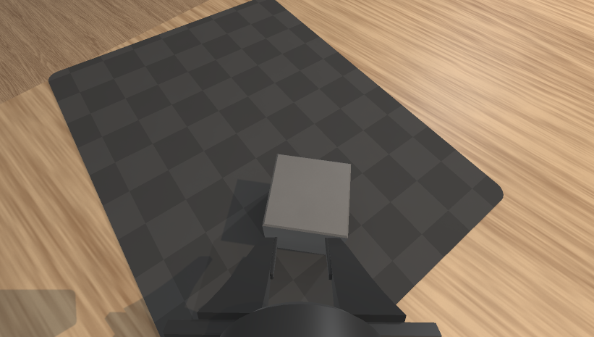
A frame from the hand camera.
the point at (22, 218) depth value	24.7 cm
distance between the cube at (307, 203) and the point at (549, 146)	30.4 cm
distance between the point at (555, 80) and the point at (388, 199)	31.2 cm
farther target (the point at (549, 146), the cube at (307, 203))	The point at (549, 146)
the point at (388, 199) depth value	26.8 cm
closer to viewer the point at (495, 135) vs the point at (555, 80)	The point at (495, 135)
